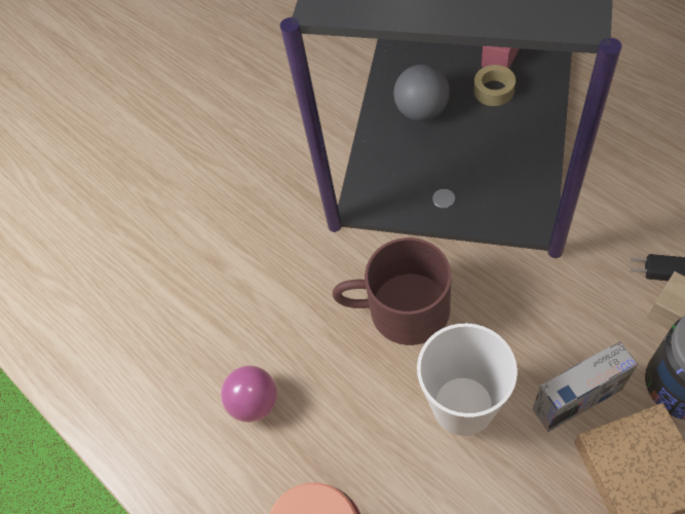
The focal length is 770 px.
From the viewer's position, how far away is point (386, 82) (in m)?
0.984

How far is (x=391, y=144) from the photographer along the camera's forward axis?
3.070ft

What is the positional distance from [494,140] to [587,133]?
0.883ft

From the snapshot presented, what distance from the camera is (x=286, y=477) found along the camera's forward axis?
0.762 m

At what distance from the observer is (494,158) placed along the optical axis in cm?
90.9

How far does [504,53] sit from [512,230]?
23.4 cm

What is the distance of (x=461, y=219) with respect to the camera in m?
0.874

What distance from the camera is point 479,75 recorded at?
3.113 ft

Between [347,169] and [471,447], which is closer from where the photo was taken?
[471,447]

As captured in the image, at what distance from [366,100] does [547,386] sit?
0.444 metres

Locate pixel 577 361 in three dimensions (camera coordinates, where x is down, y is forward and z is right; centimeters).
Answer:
(10.7, 78.8, 24.1)

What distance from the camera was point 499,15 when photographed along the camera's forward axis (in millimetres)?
605

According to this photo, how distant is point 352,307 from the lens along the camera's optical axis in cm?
82.3

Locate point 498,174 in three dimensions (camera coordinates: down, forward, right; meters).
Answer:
(-0.096, 0.898, 0.182)

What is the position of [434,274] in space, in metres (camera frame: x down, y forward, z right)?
(0.019, 0.829, 0.100)

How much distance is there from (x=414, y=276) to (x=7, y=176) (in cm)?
54.4

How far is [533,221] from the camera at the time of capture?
2.829ft

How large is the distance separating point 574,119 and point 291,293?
405mm

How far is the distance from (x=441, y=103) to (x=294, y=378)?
364mm
